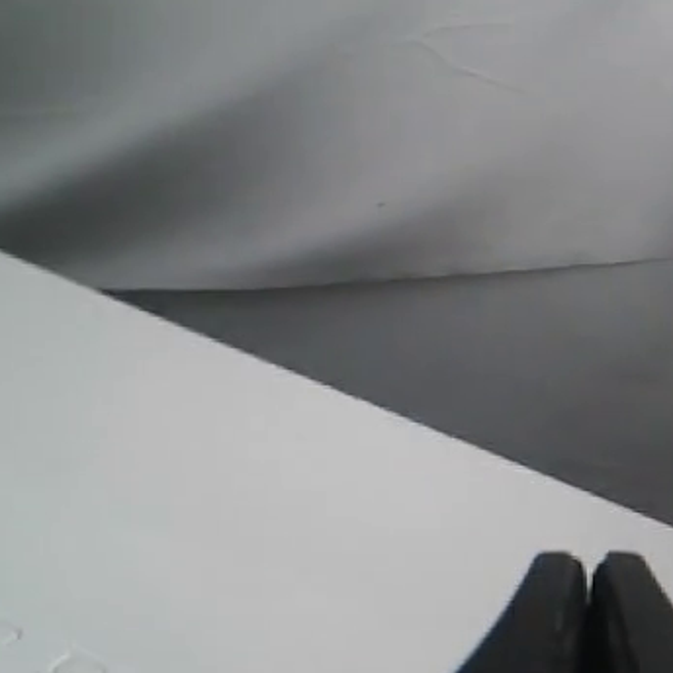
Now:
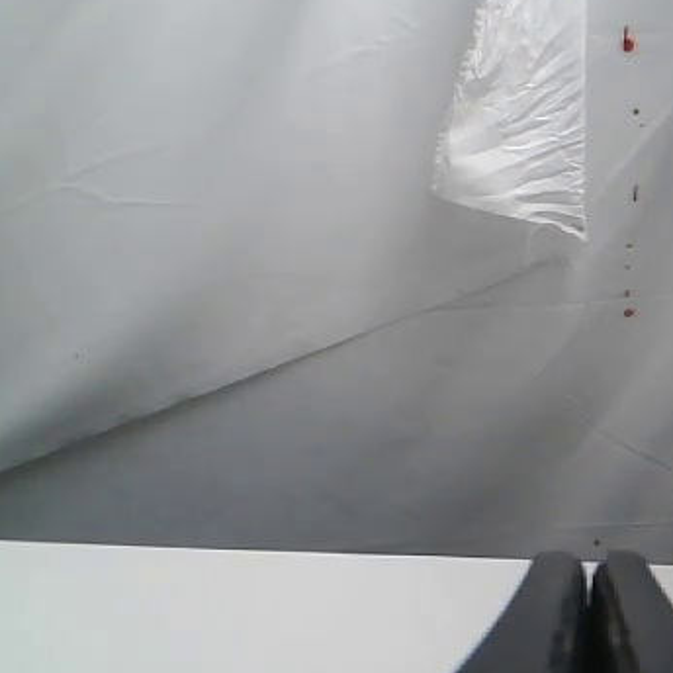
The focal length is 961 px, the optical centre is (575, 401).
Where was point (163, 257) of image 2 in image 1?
[479, 135]
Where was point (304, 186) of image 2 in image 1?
[630, 102]
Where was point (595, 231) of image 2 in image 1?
out of view
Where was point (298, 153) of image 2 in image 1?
[635, 67]
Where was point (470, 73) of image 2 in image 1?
out of view
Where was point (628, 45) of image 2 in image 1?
out of view
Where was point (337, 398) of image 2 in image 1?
[593, 315]
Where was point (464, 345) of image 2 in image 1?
out of view
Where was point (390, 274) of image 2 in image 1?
out of view
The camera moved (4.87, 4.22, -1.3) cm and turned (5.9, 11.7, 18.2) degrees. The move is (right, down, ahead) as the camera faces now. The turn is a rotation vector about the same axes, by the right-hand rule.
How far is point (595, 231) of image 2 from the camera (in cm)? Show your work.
Same point in image 1: out of view, so can't triangulate
Depth: about 90.6 cm
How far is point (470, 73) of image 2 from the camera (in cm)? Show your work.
Same point in image 1: out of view, so can't triangulate
Depth: about 79.8 cm
